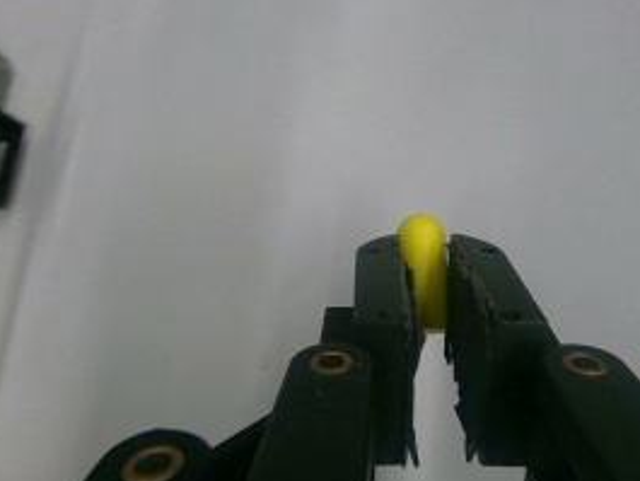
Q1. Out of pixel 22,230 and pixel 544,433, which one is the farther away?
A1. Probably pixel 22,230.

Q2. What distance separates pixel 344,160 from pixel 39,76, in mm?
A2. roughly 104 mm

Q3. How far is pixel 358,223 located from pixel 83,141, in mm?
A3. Straight line: 91 mm.

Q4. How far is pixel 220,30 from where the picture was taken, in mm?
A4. Pixel 220,30 sits about 182 mm away.

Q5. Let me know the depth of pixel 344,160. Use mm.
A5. Pixel 344,160 sits about 165 mm away.

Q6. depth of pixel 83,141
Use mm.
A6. It's 174 mm away.

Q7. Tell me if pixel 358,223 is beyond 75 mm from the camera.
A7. Yes.

